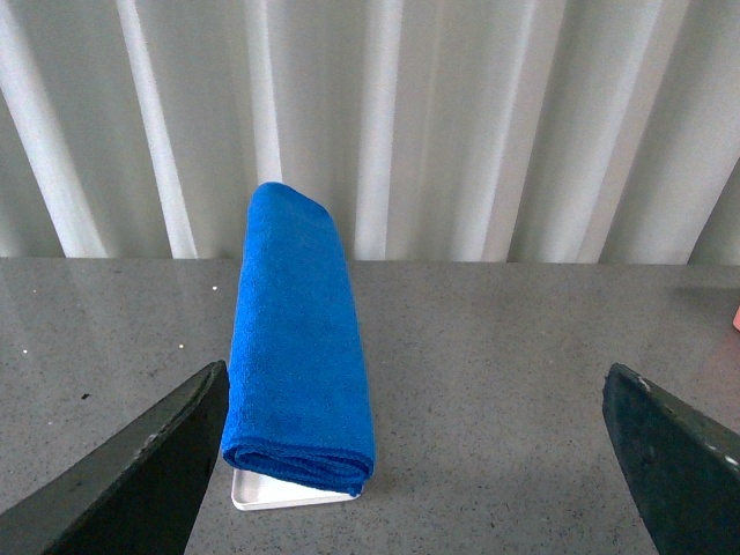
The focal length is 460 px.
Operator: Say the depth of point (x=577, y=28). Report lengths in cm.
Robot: 57.7
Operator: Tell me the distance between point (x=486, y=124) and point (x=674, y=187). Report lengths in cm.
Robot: 31.9
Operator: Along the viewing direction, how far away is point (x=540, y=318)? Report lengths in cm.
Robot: 61.7
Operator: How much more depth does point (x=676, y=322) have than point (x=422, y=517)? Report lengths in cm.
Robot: 25.8
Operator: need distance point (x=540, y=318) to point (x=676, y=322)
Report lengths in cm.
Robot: 19.2
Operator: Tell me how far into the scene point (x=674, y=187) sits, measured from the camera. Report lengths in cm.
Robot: 69.6
